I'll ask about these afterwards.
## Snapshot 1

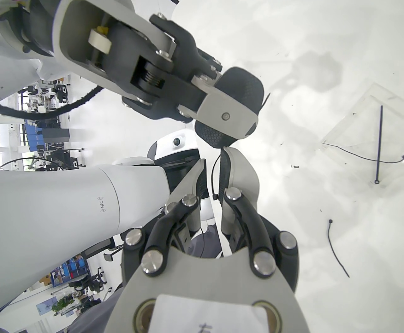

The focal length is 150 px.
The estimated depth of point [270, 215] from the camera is 28.7 cm.
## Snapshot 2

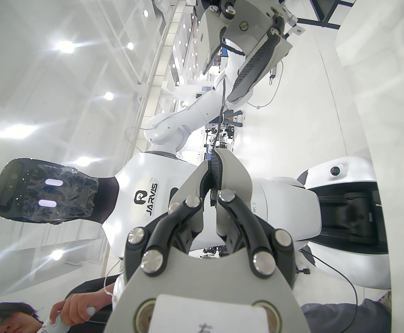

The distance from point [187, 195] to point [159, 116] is 48.2 cm.
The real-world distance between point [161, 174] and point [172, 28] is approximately 667.8 cm.
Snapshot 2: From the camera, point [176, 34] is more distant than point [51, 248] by 169.0 cm.
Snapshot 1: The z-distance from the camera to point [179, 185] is 9.9 cm.
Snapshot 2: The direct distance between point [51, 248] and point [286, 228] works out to 541.5 cm.
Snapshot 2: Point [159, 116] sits 51.4 cm from the camera.
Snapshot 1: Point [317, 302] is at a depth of 24.8 cm.
